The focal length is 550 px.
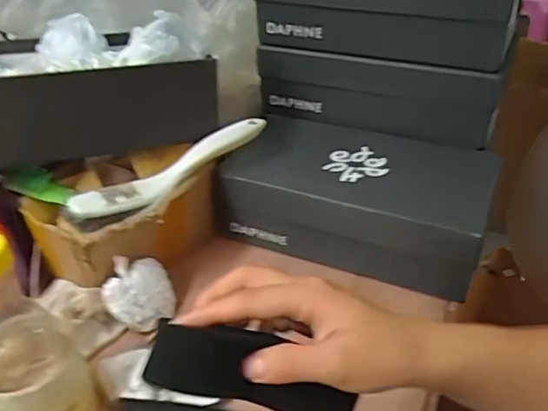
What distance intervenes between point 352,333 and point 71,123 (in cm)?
38.8

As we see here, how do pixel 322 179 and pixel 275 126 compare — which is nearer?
pixel 322 179

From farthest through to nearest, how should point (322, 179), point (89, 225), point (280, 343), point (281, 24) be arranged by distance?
point (281, 24), point (322, 179), point (89, 225), point (280, 343)

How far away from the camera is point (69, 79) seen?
524 millimetres

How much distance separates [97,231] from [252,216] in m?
0.18

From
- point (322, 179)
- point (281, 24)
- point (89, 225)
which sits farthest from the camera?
point (281, 24)

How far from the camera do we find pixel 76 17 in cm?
63.1

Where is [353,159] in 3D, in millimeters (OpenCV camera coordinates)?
(94, -54, 650)

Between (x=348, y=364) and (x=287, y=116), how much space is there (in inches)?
19.56

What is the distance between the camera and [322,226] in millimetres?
601

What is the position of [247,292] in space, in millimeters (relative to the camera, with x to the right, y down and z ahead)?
(-15, 50, 313)

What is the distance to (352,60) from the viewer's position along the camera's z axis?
669 mm

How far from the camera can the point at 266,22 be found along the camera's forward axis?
2.290 feet

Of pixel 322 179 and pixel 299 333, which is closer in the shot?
pixel 299 333

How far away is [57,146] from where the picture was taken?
0.56 m

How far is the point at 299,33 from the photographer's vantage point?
68.7cm

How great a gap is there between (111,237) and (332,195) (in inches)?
9.22

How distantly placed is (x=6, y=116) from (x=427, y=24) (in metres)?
0.45

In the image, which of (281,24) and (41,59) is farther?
(281,24)

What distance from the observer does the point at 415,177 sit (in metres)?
0.70

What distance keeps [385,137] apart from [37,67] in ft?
1.32

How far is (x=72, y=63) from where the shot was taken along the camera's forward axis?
574 mm

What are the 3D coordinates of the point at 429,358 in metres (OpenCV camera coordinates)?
(0.087, 0.086, 0.306)
